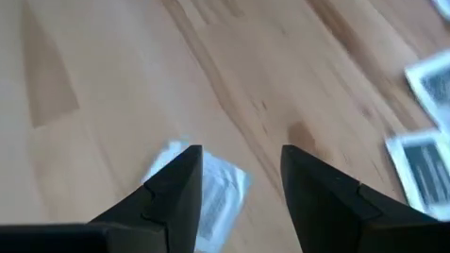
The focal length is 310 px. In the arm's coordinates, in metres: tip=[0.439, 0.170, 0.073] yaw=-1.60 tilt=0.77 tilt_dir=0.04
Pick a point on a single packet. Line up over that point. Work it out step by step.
Single packet: pixel (212, 191)
Spot straight below the gripper: (244, 187)
Gap right in the picture ≈ -0.018 m
Gap up in the picture ≈ -0.003 m
Picture right, in the arm's axes = (cos(yaw), sin(yaw)) = (cos(-1.60), sin(-1.60)) = (-0.029, -1.000)
Picture up, in the arm's axes = (-sin(yaw), cos(yaw)) = (1.000, -0.029)
Move = gap right · picture right + gap up · picture up = -0.018 · (-0.029, -1.000) + (-0.003) · (1.000, -0.029) = (-0.002, 0.018) m
Target = tip + move = (0.439, 0.170) + (-0.002, 0.018) = (0.437, 0.188) m
Distance to move = √((-0.002)² + 0.018²) = 0.018 m
Lined up before the move (within 0.02 m)? 0.018 < 0.02, so yes
